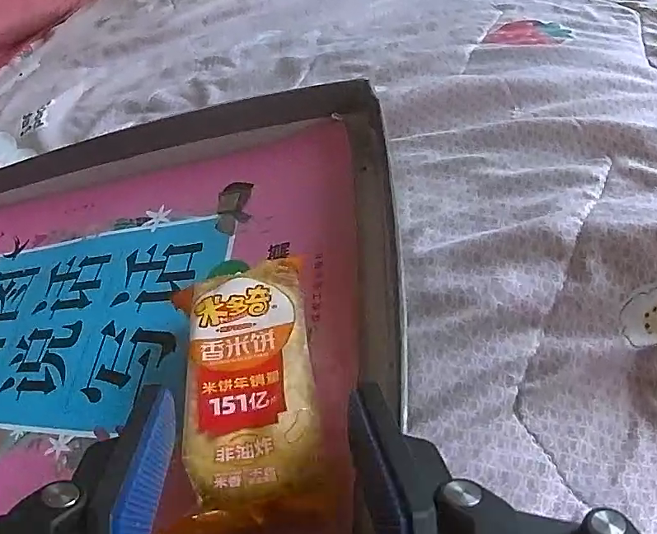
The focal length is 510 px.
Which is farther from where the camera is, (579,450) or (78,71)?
(78,71)

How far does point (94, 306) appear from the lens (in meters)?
0.21

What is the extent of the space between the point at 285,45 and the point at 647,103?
0.30 meters

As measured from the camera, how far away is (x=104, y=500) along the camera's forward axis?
0.07m

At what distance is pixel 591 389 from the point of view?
15.3 cm

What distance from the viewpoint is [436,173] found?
0.751 feet

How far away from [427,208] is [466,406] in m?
0.09

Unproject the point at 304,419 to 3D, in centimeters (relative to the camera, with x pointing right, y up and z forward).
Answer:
(-0.6, -4.0, 13.0)

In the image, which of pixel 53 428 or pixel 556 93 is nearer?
pixel 53 428

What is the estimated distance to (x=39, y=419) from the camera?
0.570 ft

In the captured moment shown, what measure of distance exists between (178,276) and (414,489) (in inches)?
6.29

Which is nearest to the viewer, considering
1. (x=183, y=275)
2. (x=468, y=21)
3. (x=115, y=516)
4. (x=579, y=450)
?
(x=115, y=516)

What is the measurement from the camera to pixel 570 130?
0.22 metres

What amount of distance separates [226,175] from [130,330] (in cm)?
9.8

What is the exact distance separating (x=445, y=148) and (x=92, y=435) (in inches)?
7.94

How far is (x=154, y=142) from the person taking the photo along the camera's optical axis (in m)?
0.27

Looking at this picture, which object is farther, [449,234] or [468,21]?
[468,21]

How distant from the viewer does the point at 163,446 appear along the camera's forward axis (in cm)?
10.1

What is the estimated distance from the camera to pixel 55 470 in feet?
0.51

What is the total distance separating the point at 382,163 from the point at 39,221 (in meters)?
0.21

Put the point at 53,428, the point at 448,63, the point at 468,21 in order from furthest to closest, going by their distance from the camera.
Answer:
1. the point at 468,21
2. the point at 448,63
3. the point at 53,428

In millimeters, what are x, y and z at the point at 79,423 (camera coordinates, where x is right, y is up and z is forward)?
(-93, -60, 170)

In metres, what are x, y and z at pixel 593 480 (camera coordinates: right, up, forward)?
(0.086, -0.066, 0.134)
